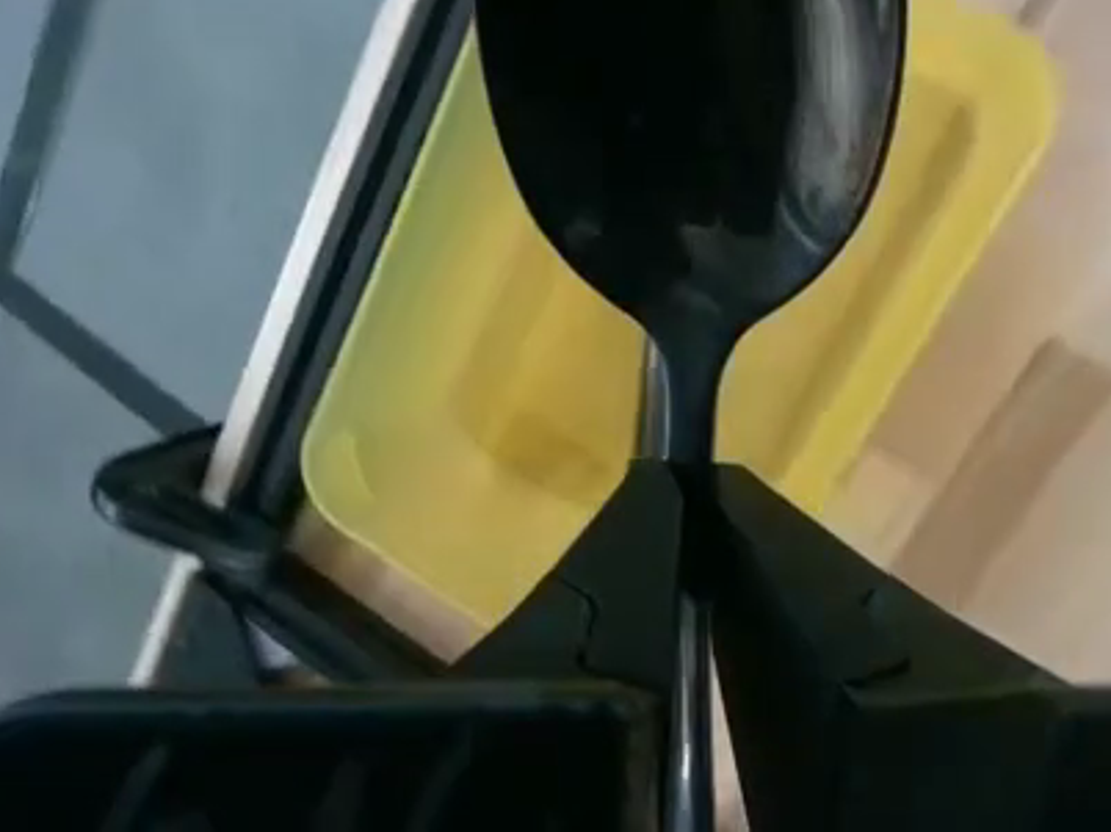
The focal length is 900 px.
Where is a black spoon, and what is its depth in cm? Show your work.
Position in the image: (686, 76)
Edge pixels: (512, 174), (877, 174)
Span in pixels = 877 - 512 = 365 px
Real span ~ 3.9 cm
Distance = focal length * real span / span in pixels = 900 * 3.9 / 365 = 9.6 cm
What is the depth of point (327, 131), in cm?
125.8
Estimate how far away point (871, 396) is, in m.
0.260
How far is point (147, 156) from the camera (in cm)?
137.9
